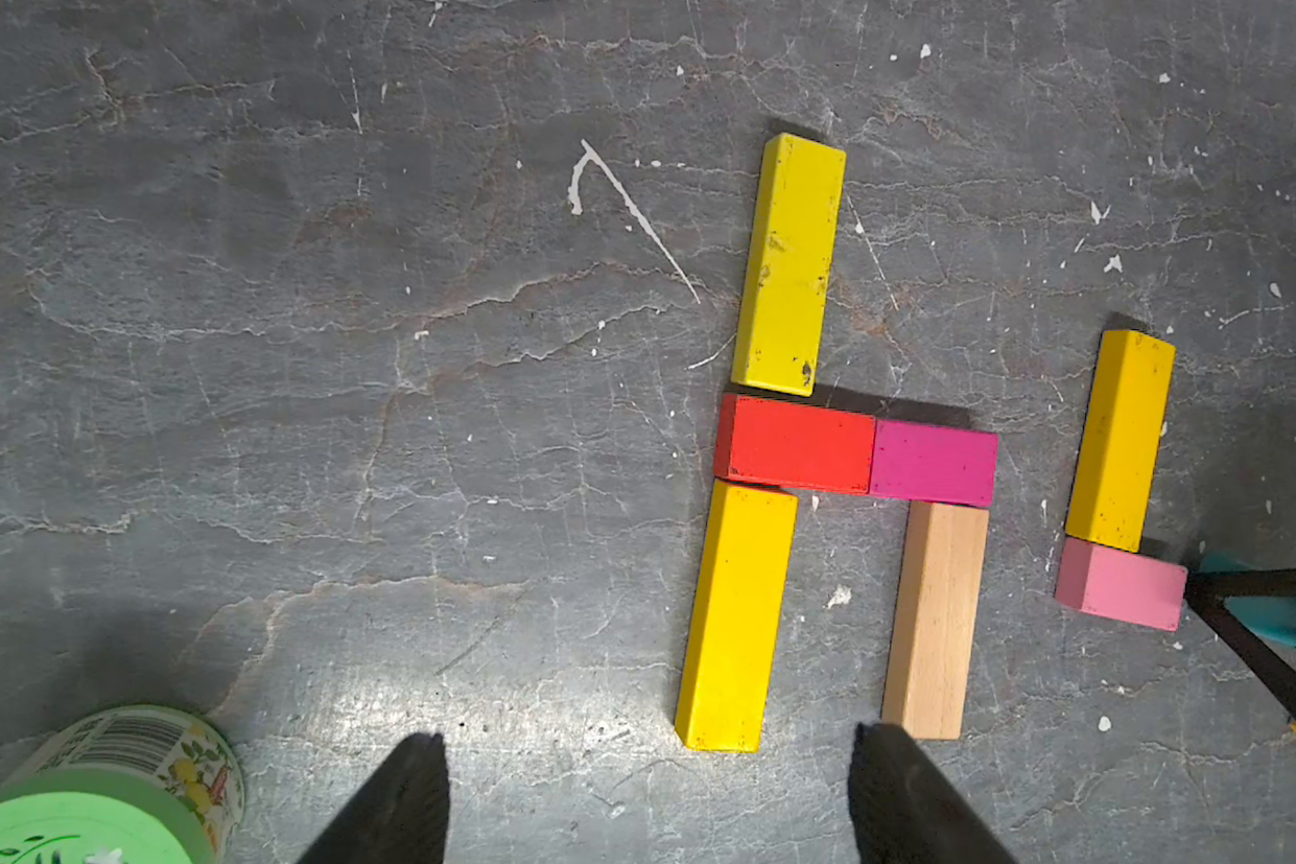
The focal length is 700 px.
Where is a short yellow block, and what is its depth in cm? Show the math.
Location: (1137, 363)
Endpoints: (1101, 543), (1141, 334)
Size in the image = √((1141 - 1101)² + (543 - 334)²) = 213 px
True size ≈ 8.9 cm
Depth = focal length · true size / size in the image = 700 · 8.9 / 213 = 29.2 cm
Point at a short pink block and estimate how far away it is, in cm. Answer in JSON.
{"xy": [1116, 584], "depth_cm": 30.9}
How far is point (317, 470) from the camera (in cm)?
22.7
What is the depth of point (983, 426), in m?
0.306
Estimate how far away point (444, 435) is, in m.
0.238
